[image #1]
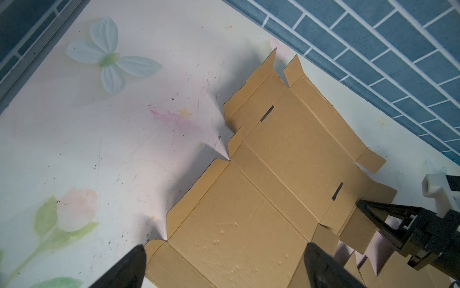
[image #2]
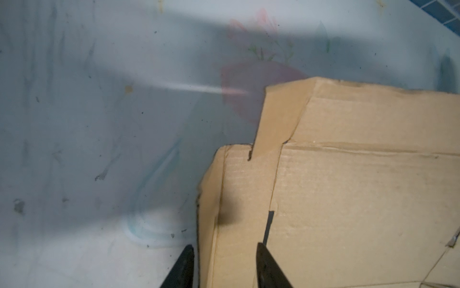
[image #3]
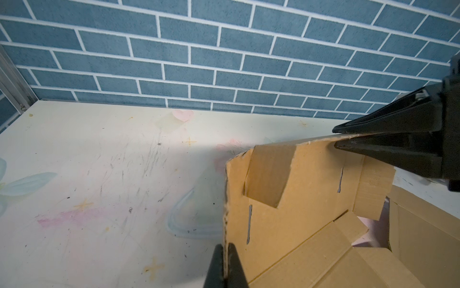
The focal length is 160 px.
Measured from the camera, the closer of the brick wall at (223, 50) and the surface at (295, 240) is the surface at (295, 240).
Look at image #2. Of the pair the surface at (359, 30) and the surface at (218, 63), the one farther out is the surface at (359, 30).
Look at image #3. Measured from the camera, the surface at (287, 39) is 372 millimetres away.
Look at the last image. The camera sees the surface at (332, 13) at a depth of 347 millimetres.
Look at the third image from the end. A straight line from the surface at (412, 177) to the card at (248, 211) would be 494 millimetres long.
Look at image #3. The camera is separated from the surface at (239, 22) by 341 millimetres.
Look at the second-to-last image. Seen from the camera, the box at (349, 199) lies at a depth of 139 millimetres.
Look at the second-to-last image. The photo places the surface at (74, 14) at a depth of 107 millimetres.
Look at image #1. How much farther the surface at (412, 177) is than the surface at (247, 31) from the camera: 92 millimetres.
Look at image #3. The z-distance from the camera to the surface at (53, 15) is 300 millimetres.
